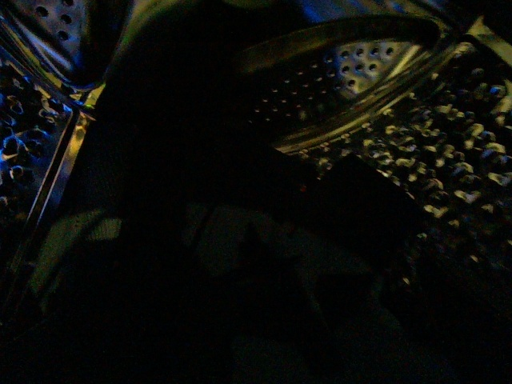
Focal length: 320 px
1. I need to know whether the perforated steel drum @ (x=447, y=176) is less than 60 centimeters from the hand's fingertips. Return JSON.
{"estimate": true}
